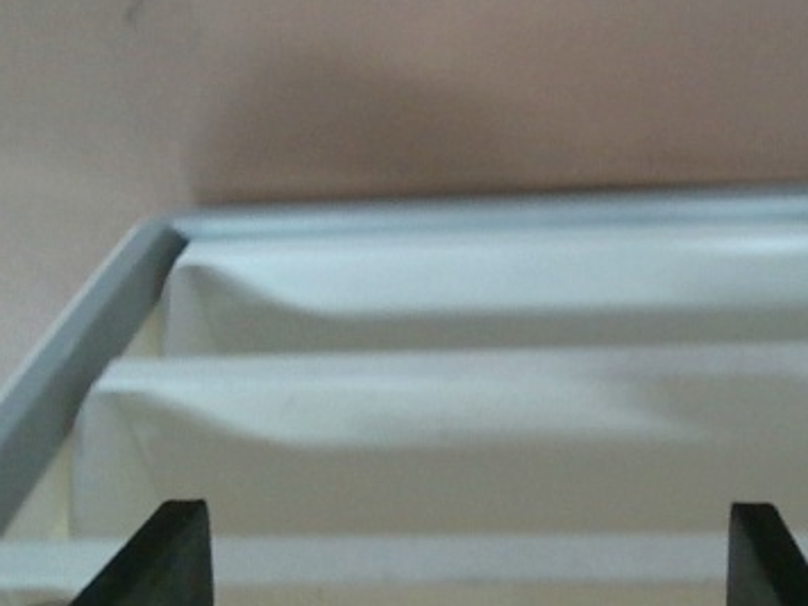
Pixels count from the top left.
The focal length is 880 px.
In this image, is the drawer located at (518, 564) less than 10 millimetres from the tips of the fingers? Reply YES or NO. NO
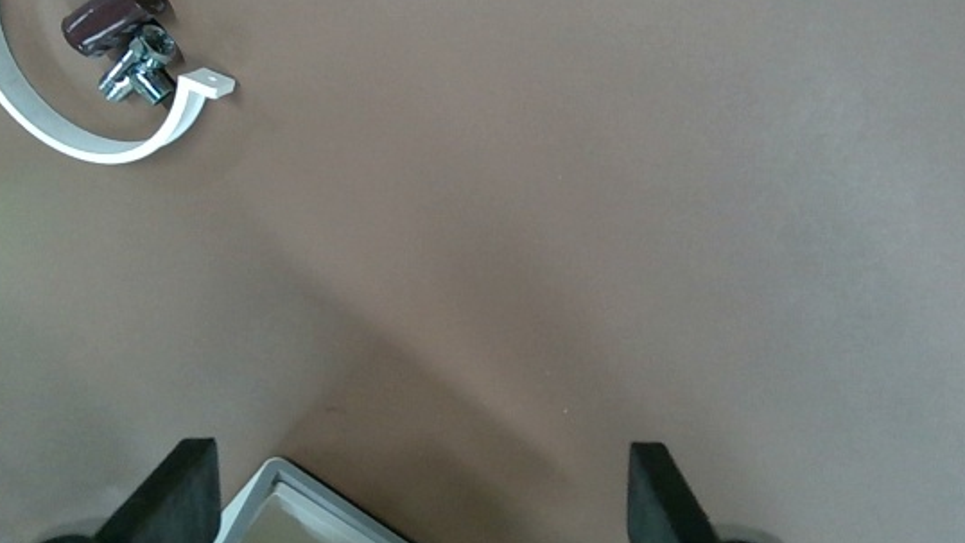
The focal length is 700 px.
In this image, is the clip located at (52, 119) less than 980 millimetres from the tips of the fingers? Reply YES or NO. YES
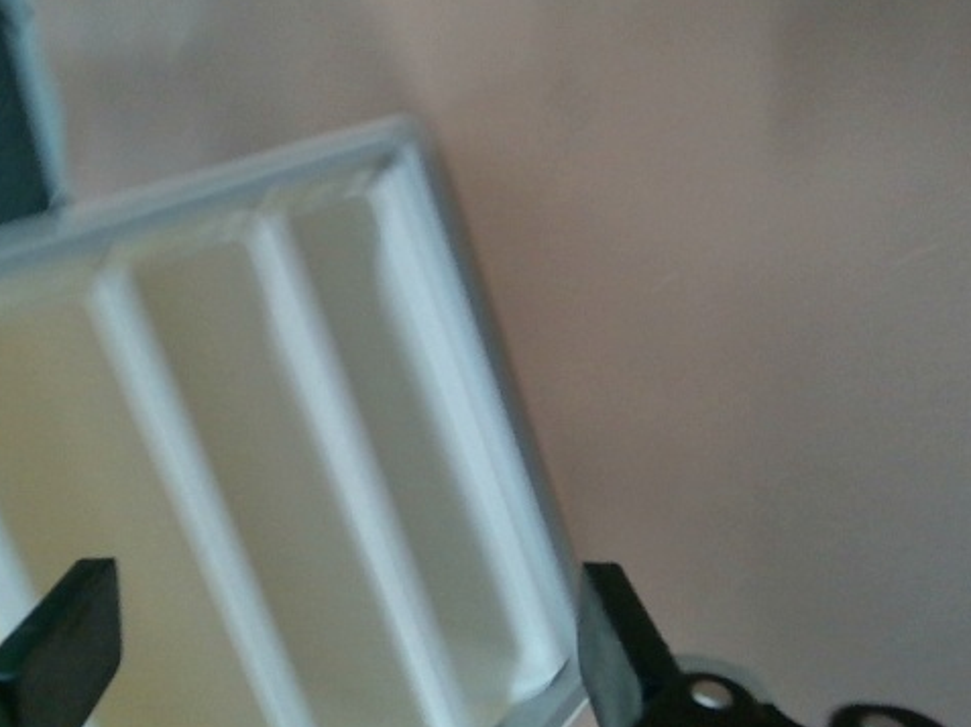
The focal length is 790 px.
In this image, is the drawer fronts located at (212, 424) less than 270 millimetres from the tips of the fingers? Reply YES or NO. YES
